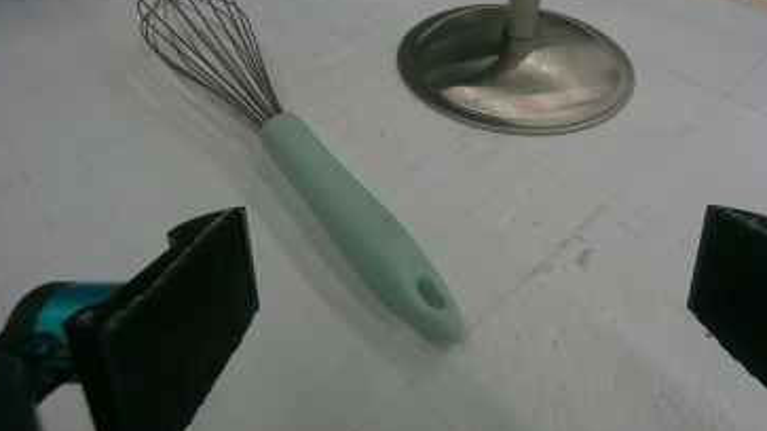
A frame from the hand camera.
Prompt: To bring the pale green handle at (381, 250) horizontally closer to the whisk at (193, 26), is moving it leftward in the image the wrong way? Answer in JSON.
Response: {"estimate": "no"}

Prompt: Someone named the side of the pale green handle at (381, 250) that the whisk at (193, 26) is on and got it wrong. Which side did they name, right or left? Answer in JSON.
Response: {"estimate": "right"}

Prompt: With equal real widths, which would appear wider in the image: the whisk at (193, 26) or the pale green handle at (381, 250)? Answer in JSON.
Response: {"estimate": "the pale green handle"}

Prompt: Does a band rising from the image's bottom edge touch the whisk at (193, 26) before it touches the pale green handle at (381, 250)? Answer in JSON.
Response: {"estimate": "no"}

